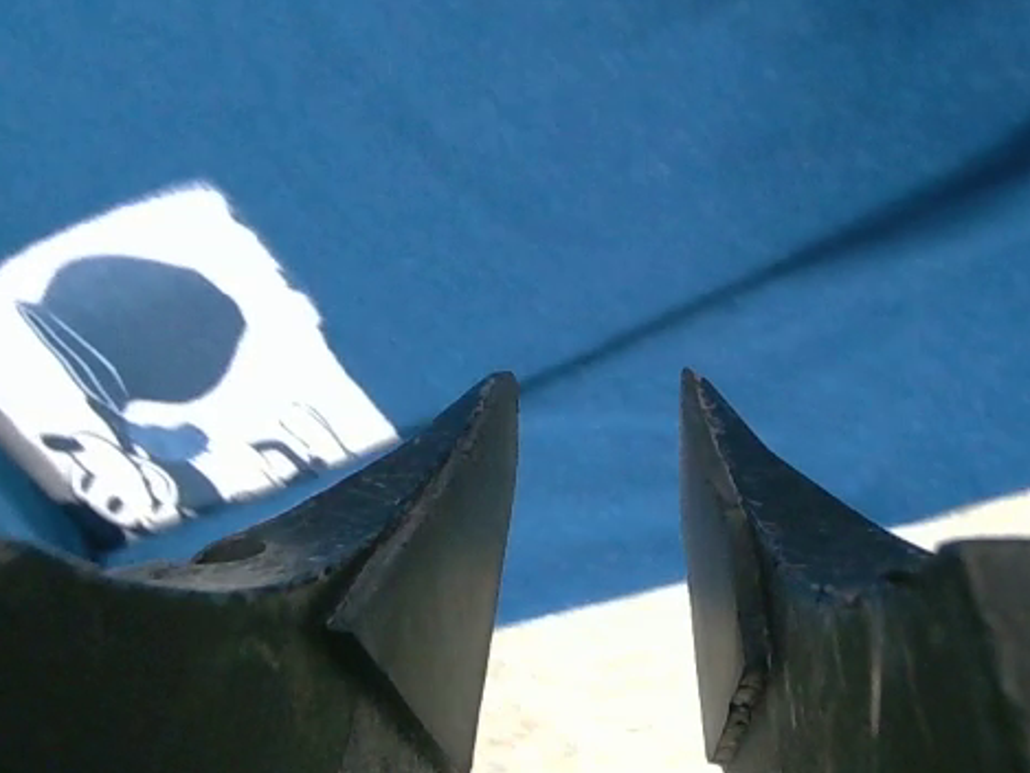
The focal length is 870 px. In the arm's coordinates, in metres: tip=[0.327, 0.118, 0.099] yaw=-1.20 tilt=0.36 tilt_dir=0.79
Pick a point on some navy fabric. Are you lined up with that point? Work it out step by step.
Navy fabric: at (600, 80)
Where the gripper would land: (659, 186)
Error right in the image: about -0.015 m
Error up in the image: about 0.027 m
Image right, in the arm's axes = (cos(yaw), sin(yaw)) = (cos(-1.20), sin(-1.20)) = (0.362, -0.932)
Image up, in the arm's axes = (-sin(yaw), cos(yaw)) = (0.932, 0.362)
Move = error right * image right + error up * image up = -0.015 * (0.362, -0.932) + 0.027 * (0.932, 0.362) = (0.020, 0.024) m
Target = tip + move = (0.327, 0.118) + (0.020, 0.024) = (0.347, 0.142) m
Length of the move = sqrt(0.020^2 + 0.024^2) = 0.031 m
Lined up (within 0.02 m)? 0.031 >= 0.02, so no
